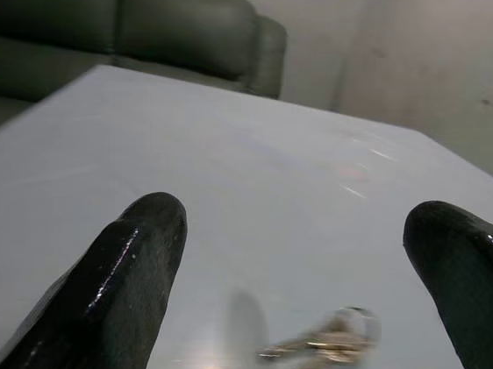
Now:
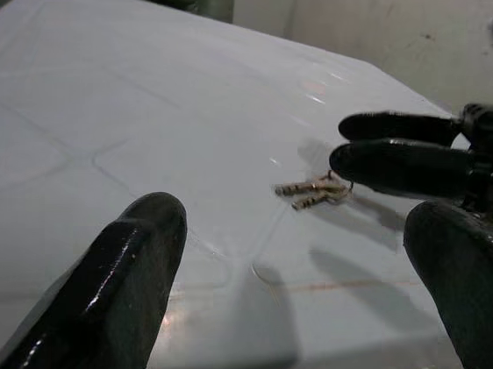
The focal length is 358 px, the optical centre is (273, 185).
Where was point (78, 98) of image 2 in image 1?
[59, 216]
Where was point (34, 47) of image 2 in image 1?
[43, 150]
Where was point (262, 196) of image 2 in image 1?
[242, 368]
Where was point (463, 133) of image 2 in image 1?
out of view
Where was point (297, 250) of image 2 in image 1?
out of view
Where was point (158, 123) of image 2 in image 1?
hidden
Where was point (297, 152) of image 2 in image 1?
[309, 279]
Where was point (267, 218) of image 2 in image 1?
out of view
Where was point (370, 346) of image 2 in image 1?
out of view
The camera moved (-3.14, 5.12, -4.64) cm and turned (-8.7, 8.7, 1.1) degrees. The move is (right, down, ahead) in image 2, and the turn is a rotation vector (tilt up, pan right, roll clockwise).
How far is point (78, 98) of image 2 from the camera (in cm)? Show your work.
In image 1: (59, 216)
Lens distortion: small
Without the rotation = (59, 216) rotated by (8.7, -8.7, -1.1) degrees = (-22, 167)
Disparity in x = -22 - 78 = -100 px
Pixels from centre = -22 - 273 = -295 px
Depth = (focal length · move right - pixels from centre · move ahead) / disparity = (358 · (-3.14) - (-295) · (-4.64)) / (-100) = (-1124.12 - 1368.8) / (-100) = -2492.92 / (-100) = 24.9 cm
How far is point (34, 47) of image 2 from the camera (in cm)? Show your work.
In image 1: (43, 150)
Lens distortion: small
Without the rotation = (43, 150) rotated by (8.7, -8.7, -1.1) degrees = (-53, 92)
Disparity in x = -53 - 34 = -87 px
Pixels from centre = -53 - 273 = -326 px
Depth = (focal length · move right - pixels from centre · move ahead) / disparity = (358 · (-3.14) - (-326) · (-4.64)) / (-87) = (-1124.12 - 1512.64) / (-87) = -2636.76 / (-87) = 30.3 cm
